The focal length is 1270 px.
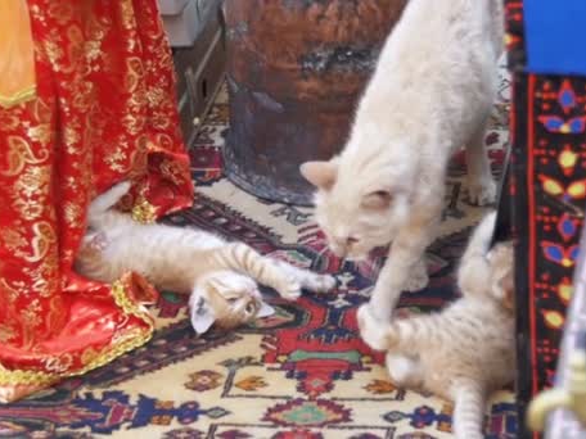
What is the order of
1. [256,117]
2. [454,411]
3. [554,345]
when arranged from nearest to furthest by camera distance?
[554,345]
[454,411]
[256,117]

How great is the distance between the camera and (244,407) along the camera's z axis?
9.17 ft

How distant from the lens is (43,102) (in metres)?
2.90

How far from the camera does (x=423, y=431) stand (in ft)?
8.79

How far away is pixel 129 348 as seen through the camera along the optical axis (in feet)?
9.93

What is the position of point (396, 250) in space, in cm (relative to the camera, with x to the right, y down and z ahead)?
(24, 7, 291)

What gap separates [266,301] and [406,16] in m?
0.80

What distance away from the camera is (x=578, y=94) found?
1938mm

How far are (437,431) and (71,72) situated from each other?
121 cm

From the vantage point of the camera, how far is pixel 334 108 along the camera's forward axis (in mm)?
3549

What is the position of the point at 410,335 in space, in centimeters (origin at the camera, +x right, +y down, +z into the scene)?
(26, 25, 277)

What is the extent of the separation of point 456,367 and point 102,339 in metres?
0.86

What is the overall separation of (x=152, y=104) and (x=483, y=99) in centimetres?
96

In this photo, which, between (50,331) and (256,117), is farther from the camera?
(256,117)

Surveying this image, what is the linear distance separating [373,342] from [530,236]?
2.70 feet

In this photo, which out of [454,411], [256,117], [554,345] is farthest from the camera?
[256,117]

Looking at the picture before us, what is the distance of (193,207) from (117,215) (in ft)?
1.04

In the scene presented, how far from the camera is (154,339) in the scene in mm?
3082

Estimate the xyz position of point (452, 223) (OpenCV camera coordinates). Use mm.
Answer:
(442, 12, 3506)

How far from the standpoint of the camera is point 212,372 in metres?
2.94

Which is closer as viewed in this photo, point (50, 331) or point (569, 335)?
point (569, 335)

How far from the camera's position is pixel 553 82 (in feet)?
6.39

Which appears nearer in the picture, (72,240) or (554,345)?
(554,345)
